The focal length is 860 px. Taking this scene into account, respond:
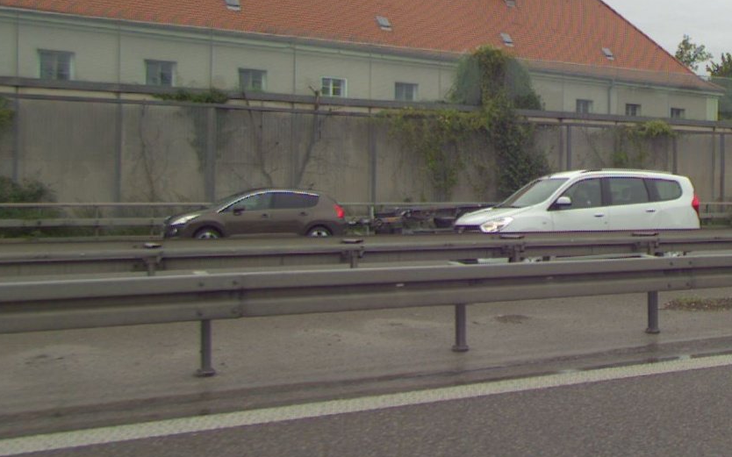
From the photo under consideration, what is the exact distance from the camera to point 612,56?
42.5 metres

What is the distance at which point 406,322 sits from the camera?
8276mm

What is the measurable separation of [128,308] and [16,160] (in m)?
21.6

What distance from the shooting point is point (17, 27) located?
1191 inches

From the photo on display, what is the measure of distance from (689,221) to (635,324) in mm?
4374

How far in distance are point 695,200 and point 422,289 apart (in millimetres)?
9234

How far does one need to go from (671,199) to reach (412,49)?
2296 cm

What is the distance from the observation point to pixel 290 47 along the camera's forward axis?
34136 mm

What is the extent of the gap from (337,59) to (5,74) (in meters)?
12.5

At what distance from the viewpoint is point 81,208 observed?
26.4m

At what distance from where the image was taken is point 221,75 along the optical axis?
33078mm

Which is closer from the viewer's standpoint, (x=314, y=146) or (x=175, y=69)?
(x=314, y=146)

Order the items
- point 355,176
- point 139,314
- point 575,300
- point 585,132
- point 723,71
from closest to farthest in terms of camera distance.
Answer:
point 139,314 → point 575,300 → point 355,176 → point 585,132 → point 723,71

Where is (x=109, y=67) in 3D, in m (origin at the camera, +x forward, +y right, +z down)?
(31.50, -8.45, -5.30)

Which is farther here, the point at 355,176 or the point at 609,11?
the point at 609,11

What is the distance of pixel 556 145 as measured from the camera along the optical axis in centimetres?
3147

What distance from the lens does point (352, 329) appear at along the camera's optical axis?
306 inches

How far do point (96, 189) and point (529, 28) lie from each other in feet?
75.0

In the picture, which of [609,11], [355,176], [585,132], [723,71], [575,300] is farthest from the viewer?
[723,71]

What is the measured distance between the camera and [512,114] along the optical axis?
98.6ft

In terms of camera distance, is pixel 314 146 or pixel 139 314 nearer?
pixel 139 314

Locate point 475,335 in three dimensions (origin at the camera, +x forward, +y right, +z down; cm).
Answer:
(743, 94, 88)

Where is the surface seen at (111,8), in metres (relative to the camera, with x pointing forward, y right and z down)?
(31.42, -8.41, -7.23)
